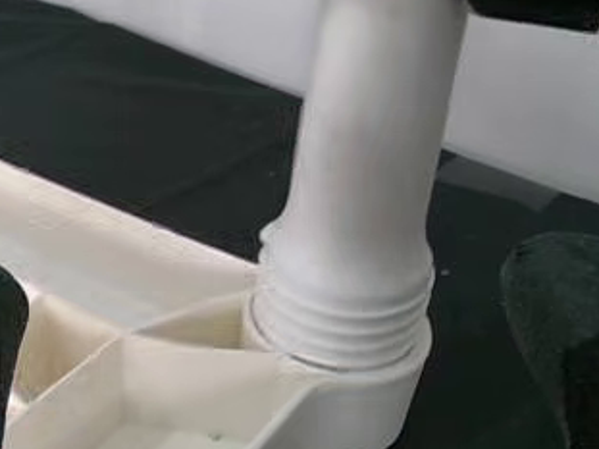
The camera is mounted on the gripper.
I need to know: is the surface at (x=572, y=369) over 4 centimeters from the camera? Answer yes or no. Yes
